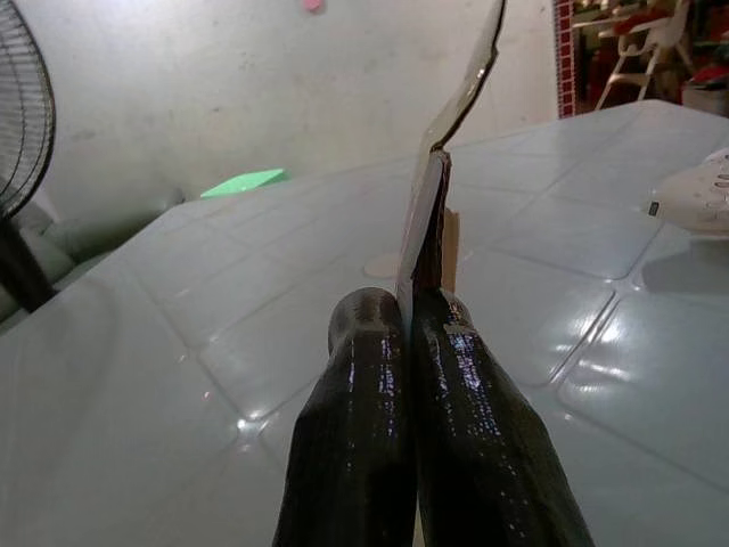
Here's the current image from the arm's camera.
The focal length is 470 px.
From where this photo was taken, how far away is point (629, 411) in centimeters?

approx. 18.5 cm

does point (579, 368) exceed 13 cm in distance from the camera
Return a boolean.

true

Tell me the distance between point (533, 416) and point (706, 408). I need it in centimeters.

approx. 15.7 cm

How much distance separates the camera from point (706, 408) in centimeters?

approx. 17.8 cm

